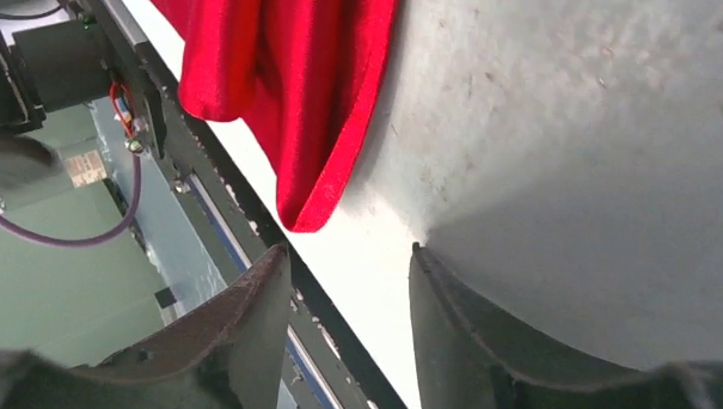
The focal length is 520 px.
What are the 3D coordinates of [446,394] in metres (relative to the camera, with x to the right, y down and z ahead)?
(0.015, 0.033, 0.091)

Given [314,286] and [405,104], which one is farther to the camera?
[314,286]

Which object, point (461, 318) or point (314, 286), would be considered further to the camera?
point (314, 286)

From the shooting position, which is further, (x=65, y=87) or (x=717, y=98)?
(x=65, y=87)

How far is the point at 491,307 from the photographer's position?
0.319 ft

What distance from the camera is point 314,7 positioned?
0.124 m

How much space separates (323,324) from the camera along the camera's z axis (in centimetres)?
25.2

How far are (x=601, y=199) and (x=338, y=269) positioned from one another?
0.431 ft

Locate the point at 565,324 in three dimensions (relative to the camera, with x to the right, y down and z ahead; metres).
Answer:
(0.044, 0.026, 0.113)

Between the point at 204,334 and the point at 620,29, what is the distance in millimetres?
80

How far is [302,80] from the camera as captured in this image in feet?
0.451

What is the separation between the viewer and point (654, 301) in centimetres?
9.2

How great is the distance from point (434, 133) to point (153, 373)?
0.279ft

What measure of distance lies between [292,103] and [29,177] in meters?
0.067

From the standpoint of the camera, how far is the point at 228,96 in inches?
6.99

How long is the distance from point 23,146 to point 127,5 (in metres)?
0.272

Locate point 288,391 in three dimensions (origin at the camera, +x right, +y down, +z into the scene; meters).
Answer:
(-0.050, 0.127, 0.350)

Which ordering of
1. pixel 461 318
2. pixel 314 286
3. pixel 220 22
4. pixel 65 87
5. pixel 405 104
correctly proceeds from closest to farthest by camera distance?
pixel 461 318
pixel 405 104
pixel 220 22
pixel 314 286
pixel 65 87

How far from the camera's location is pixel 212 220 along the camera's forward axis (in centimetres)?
35.6

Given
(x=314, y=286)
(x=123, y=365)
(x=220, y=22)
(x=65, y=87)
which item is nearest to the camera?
(x=123, y=365)

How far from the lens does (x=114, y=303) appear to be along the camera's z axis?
1.569 m

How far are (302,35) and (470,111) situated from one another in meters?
0.049

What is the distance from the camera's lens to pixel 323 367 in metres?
0.275
